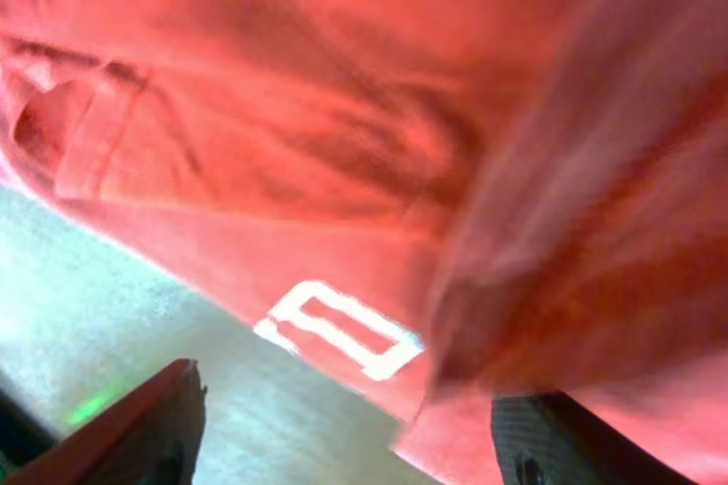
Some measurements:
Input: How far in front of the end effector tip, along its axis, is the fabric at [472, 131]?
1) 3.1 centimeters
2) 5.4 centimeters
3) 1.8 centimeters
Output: 1
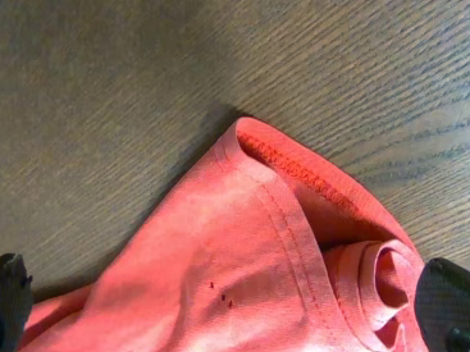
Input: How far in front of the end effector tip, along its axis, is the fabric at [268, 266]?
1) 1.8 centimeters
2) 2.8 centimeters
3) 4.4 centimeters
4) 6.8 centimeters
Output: 4
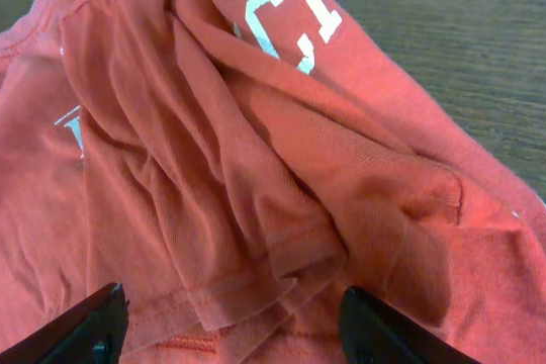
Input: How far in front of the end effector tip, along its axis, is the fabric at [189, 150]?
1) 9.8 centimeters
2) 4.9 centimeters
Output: 2
